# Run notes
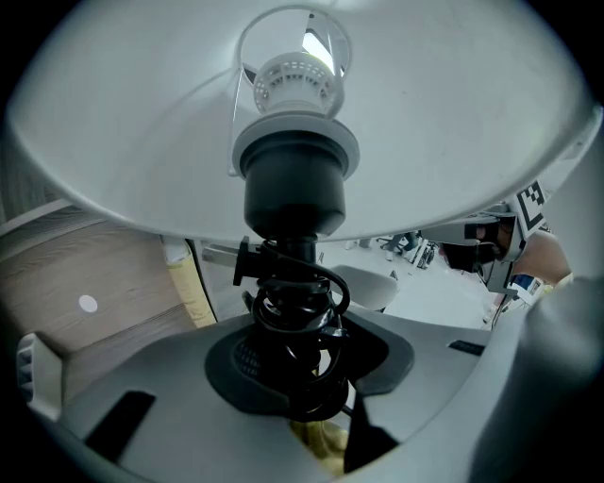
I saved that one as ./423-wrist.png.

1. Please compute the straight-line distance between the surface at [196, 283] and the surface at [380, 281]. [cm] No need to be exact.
about 67 cm
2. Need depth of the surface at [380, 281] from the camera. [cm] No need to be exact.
about 59 cm
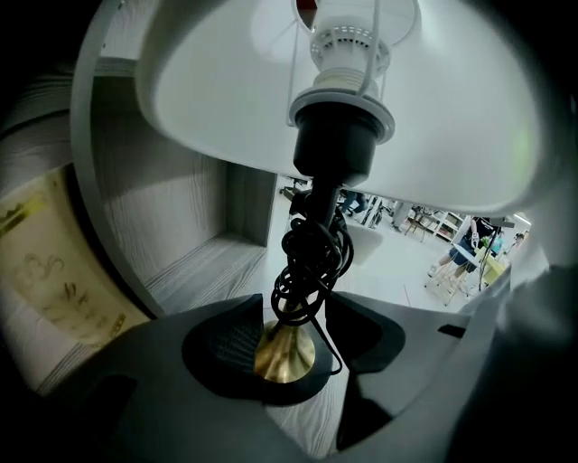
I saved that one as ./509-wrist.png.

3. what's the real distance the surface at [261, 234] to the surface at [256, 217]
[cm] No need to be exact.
about 5 cm
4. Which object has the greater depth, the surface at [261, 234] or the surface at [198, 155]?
the surface at [261, 234]
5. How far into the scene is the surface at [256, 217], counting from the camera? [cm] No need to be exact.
about 32 cm
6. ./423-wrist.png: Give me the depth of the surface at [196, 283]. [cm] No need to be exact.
about 23 cm
